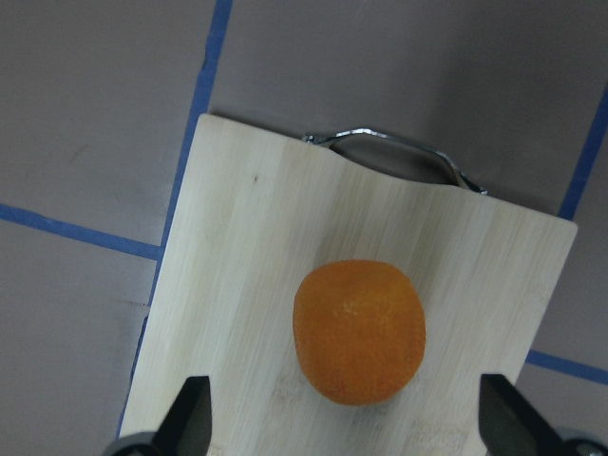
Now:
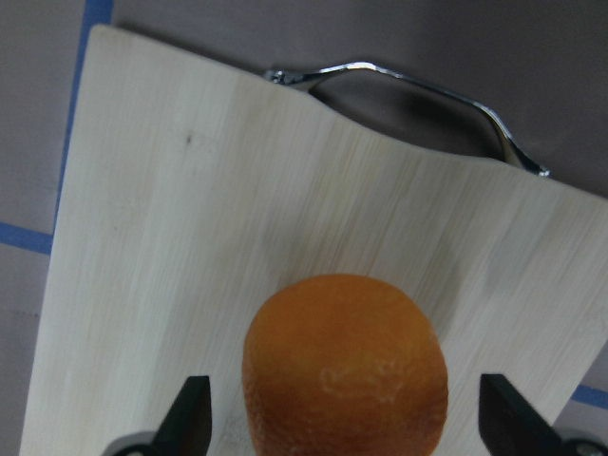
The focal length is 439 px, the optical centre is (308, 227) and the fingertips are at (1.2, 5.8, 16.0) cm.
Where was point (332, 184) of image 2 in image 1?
[346, 203]
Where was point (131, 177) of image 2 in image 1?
[219, 203]
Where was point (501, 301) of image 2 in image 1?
[466, 281]
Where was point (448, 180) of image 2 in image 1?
[421, 199]
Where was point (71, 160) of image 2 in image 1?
[180, 195]
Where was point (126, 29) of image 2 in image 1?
[220, 116]
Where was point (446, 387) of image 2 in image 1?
[422, 322]
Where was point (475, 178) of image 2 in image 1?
[438, 196]
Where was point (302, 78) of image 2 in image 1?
[325, 140]
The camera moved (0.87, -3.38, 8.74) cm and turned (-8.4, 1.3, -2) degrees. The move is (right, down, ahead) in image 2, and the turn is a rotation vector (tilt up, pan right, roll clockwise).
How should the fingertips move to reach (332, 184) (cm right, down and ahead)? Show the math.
Same point in image 1: (346, 203)
Lens distortion: small
Without the rotation = (346, 203) rotated by (8.4, -1.3, 2) degrees = (339, 139)
Disparity in y = 139 - 184 = -45 px
Pixels from centre = 139 - 227 = -88 px
Depth = (focal length * move down - pixels from centre * move ahead) / disparity = (439 * (-3.38) - (-88) * 8.74) / (-45) = (-1483.82 - (-769.12)) / (-45) = -714.7 / (-45) = 15.9 cm
Right of the camera = (x - centre x) * depth / focal length = (332 - 308) * 15.9 / 439 = 0.9 cm
Down from the camera = (y - centre y) * depth / focal length = (184 - 227) * 15.9 / 439 = -1.6 cm
Offset = (right, down, depth) - fingertips = (0.9, -1.6, 15.9) - (1.2, 5.8, 16.0) = (-0.3, -7.4, -0.1) cm
If I closed now, would that point be between the fingertips? no
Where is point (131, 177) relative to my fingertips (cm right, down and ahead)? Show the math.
Same point in image 1: (219, 203)
Lens distortion: small
Without the rotation = (219, 203) rotated by (8.4, -1.3, 2) degrees = (209, 134)
Disparity in x = 209 - 131 = 78 px
Pixels from centre = 209 - 308 = -99 px
Depth = (focal length * move right - pixels from centre * move ahead) / disparity = (439 * 0.87 - (-99) * 8.74) / 78 = (381.93 - (-865.26)) / 78 = 1247.19 / 78 = 16.0 cm
Right of the camera = (x - centre x) * depth / focal length = (131 - 308) * 16.0 / 439 = -6.5 cm
Down from the camera = (y - centre y) * depth / focal length = (177 - 227) * 16.0 / 439 = -1.8 cm
Offset = (right, down, depth) - fingertips = (-6.5, -1.8, 16.0) - (1.2, 5.8, 16.0) = (-7.7, -7.6, 0.0) cm
If I closed now, would that point be between the fingertips? no
